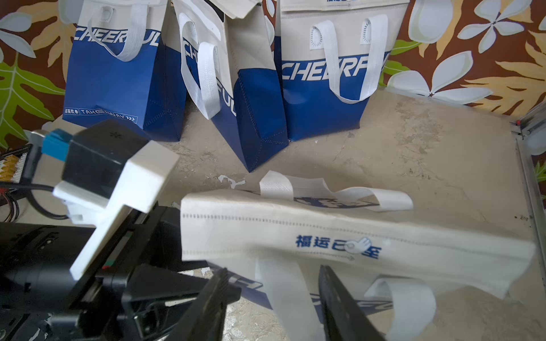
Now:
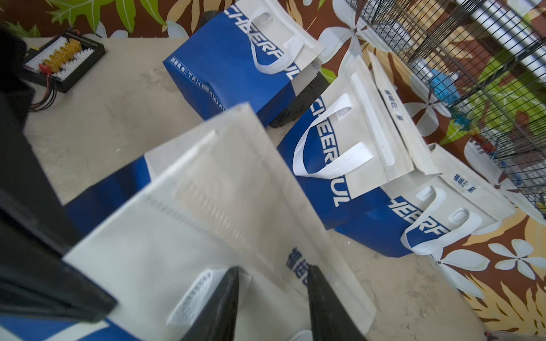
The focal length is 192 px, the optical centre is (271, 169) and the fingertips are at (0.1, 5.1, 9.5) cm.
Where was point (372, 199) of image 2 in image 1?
[267, 84]
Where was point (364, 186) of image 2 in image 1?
[228, 76]
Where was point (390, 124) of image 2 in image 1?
[206, 5]
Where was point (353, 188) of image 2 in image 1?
[227, 87]
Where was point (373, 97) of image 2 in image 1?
out of view
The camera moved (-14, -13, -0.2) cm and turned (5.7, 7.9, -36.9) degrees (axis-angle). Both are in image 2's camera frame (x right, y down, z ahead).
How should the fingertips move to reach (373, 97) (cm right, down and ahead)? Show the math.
Match in image 1: out of view, so can't triangulate
Estimated depth ~ 26.7 cm
Right of the camera ~ 14.2 cm
Down from the camera ~ -9.4 cm
From the fingertips = (right, down, depth) - fingertips = (14.2, -9.4, 26.7) - (0.1, 5.1, 9.5) = (14.1, -14.5, 17.2) cm
If I closed now, would that point be between the fingertips? no
